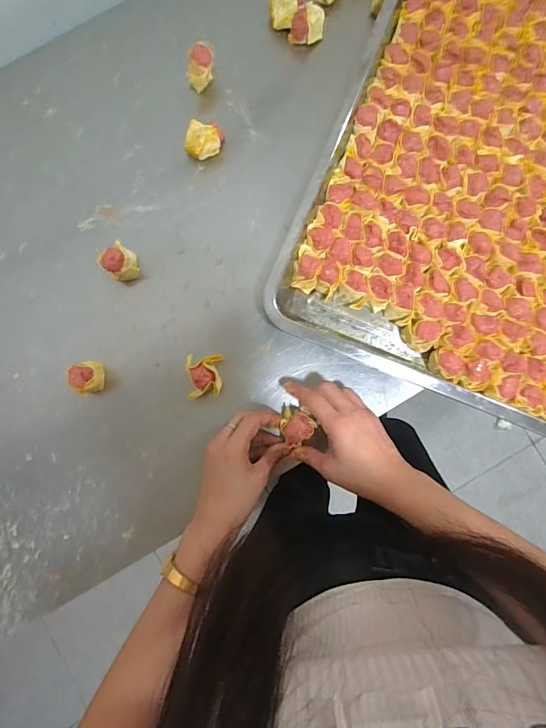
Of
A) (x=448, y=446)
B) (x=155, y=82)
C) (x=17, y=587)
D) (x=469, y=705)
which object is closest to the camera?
(x=469, y=705)

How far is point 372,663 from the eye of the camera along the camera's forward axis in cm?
18.2

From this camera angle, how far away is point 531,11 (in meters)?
0.451

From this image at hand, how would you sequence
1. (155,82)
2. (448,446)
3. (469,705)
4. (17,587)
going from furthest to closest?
(448,446), (155,82), (17,587), (469,705)

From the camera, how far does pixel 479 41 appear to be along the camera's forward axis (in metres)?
0.448

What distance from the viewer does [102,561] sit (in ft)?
1.423

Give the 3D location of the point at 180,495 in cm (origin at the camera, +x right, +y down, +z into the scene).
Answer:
(-10.2, 14.6, 43.1)

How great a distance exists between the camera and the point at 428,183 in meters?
0.434

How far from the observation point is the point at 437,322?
42.2cm

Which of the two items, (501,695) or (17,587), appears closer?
(501,695)

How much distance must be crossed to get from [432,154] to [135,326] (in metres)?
0.391

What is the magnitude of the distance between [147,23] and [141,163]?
0.182 metres

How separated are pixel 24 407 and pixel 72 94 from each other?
38.3cm

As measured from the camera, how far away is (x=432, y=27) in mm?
450

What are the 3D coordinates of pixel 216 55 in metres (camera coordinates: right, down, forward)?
(-0.071, -0.391, 0.491)

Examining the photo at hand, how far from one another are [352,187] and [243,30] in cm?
26.5

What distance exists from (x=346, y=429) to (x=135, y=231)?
33.6 cm

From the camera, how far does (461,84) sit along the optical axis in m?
0.441

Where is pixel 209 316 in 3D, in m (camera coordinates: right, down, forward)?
(-0.074, -0.056, 0.454)

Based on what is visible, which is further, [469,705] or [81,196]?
[81,196]

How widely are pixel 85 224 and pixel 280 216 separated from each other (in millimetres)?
232

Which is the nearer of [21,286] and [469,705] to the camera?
[469,705]

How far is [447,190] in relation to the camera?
43.8 cm
